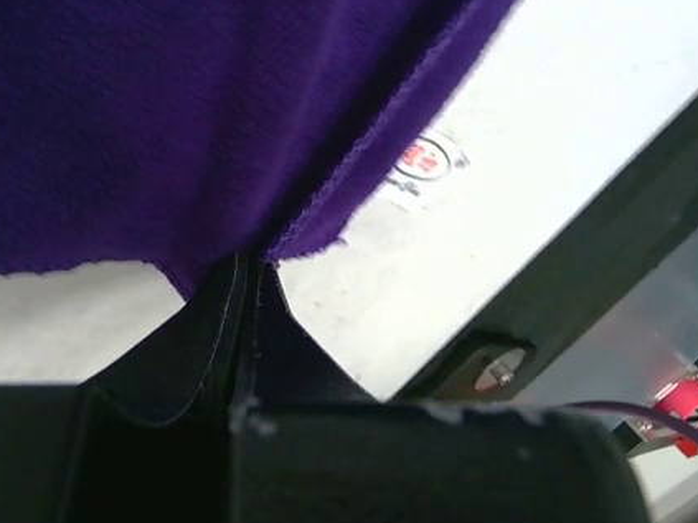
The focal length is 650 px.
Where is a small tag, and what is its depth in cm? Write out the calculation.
Location: (431, 157)
Edge pixels: (392, 200), (453, 142)
Span in pixels = √((453 − 392)² + (200 − 142)²) = 84 px
Physical span ≈ 2.3 cm
Distance = focal length × physical span / span in pixels = 650 × 2.3 / 84 = 17.8 cm
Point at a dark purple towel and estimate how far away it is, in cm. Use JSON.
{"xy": [61, 30], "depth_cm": 10.9}
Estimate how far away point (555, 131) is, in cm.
20.0
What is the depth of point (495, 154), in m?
0.19
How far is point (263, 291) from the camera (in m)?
0.12
